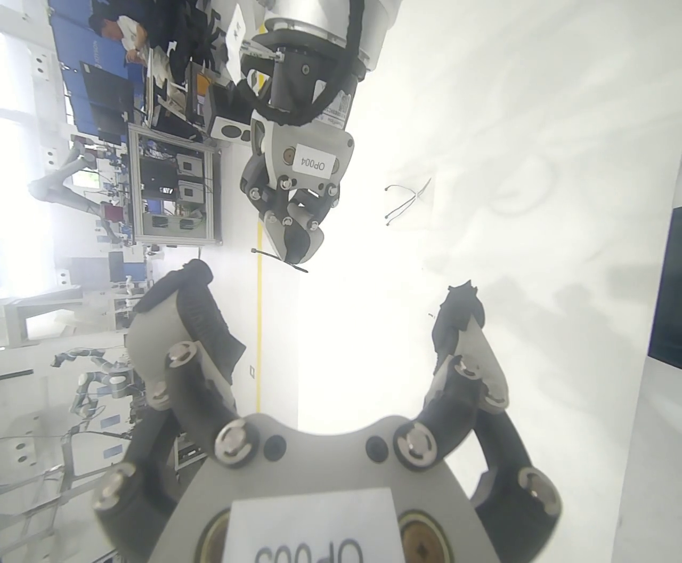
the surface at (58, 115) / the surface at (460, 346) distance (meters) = 5.2
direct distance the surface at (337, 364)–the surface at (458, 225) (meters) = 0.4
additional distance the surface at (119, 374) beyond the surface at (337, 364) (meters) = 2.8
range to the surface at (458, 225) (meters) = 0.4
